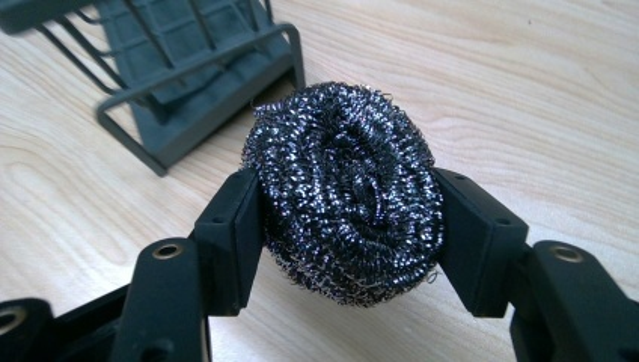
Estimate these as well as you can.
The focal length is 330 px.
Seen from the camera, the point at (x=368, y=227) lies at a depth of 0.086 m.
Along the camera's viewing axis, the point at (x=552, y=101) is 0.186 m out.
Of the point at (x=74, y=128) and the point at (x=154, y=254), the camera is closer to the point at (x=154, y=254).
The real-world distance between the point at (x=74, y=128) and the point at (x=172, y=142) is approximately 0.083 m.
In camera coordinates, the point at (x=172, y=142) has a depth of 0.168 m.
